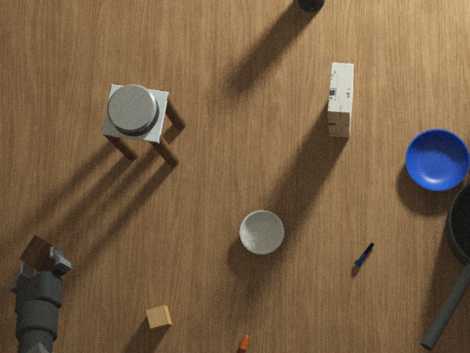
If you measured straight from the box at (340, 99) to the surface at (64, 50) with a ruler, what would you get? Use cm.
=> 59
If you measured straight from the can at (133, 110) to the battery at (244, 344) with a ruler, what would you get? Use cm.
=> 47
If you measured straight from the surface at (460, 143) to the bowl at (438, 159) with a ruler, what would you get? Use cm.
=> 5
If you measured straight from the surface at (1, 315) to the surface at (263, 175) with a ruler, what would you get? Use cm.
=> 56
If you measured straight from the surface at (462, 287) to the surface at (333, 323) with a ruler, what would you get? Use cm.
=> 25
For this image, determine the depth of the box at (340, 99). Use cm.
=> 160
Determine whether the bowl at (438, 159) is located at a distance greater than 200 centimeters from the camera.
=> nope
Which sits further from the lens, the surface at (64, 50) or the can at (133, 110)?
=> surface at (64, 50)
